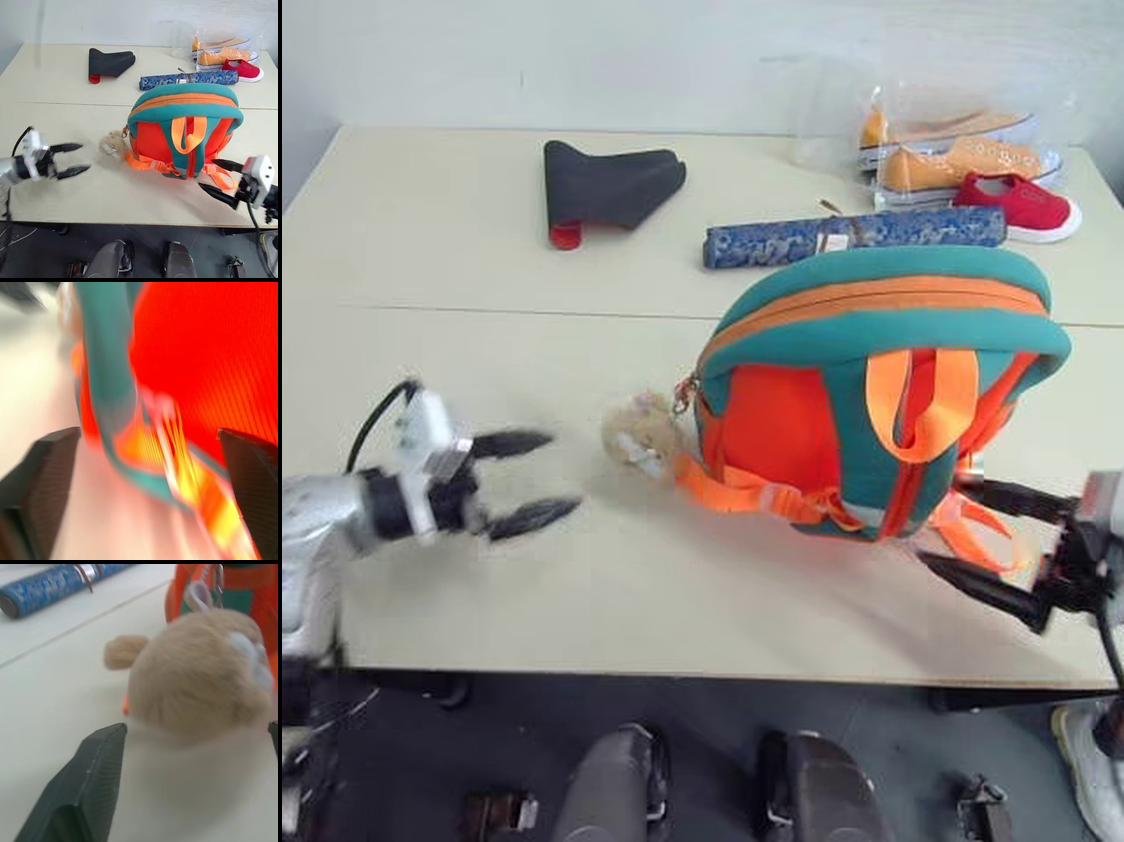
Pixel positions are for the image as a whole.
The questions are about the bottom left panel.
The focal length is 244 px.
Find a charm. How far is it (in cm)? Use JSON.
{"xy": [198, 671], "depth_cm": 10.2}
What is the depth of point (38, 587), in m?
0.309
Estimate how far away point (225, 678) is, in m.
0.102
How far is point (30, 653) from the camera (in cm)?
25.6
